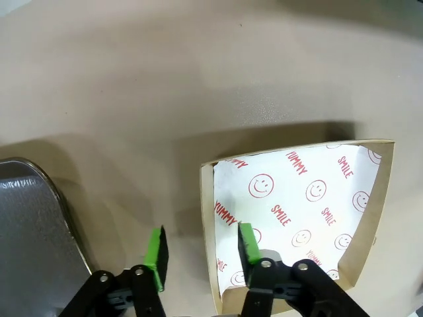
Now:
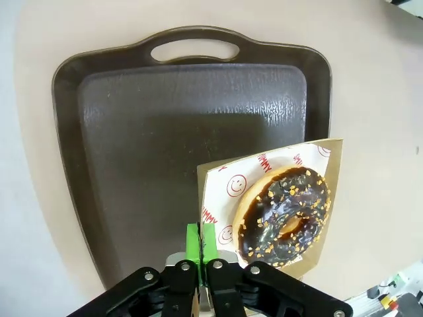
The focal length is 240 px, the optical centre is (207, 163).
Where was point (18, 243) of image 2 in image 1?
out of view
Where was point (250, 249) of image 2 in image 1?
out of view
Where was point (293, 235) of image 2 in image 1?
out of view
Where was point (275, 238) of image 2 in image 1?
out of view
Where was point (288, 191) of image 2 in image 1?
out of view
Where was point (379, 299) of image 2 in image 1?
out of view
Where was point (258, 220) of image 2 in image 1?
out of view
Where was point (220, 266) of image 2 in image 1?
on the gripper
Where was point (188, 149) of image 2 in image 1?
out of view
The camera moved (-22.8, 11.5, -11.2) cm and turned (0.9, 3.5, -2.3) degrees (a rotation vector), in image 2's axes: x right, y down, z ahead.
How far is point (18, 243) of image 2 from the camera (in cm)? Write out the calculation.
Match in image 1: out of view, so can't triangulate
Depth: about 26.4 cm
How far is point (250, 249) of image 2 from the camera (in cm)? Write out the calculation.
Match in image 1: out of view, so can't triangulate
Depth: about 15.3 cm
